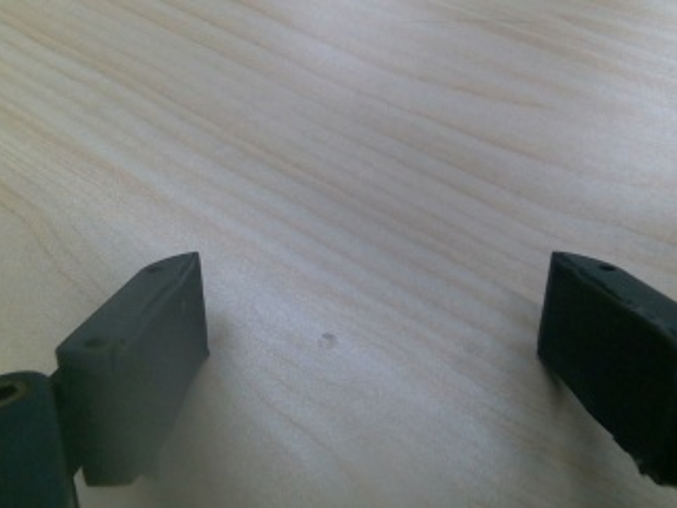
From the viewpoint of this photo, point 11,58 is 15.0 centimetres away.
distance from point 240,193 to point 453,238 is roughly 5.8 centimetres
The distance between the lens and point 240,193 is 12.4 centimetres.
